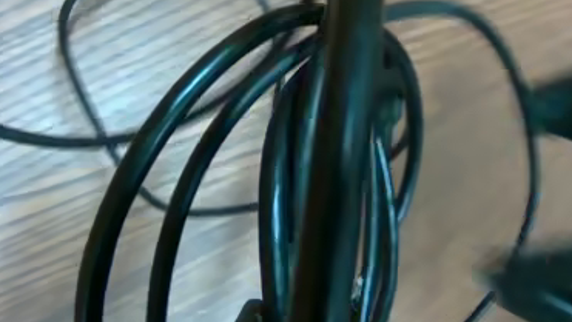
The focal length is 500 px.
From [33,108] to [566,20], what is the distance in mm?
460

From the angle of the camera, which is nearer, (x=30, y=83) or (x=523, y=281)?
(x=523, y=281)

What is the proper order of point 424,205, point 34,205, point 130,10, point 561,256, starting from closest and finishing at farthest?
point 561,256 → point 34,205 → point 130,10 → point 424,205

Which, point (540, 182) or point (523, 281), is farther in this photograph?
point (540, 182)

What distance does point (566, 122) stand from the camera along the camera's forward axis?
19.4cm

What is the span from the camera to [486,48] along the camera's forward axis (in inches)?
16.79

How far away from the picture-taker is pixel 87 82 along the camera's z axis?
311mm

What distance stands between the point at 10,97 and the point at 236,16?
152 mm

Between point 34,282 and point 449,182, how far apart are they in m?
0.30

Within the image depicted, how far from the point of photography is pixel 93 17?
315mm

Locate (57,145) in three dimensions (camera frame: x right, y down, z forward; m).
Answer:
(-0.136, -0.009, 0.302)

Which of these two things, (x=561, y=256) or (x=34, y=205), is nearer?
(x=561, y=256)

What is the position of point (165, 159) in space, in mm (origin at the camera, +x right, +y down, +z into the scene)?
(-77, -1, 324)

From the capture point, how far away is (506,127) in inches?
16.83

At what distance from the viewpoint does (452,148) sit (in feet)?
1.33

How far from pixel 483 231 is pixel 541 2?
0.736 feet

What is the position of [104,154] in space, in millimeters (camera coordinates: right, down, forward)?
(-112, -4, 311)

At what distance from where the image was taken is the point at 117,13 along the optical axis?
1.051 feet

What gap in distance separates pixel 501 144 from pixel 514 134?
0.02 m

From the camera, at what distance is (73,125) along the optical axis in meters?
0.31

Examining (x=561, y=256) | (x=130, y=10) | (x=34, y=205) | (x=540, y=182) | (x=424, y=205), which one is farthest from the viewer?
(x=540, y=182)

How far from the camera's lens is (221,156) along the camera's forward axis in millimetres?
337

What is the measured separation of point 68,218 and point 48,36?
0.11 m
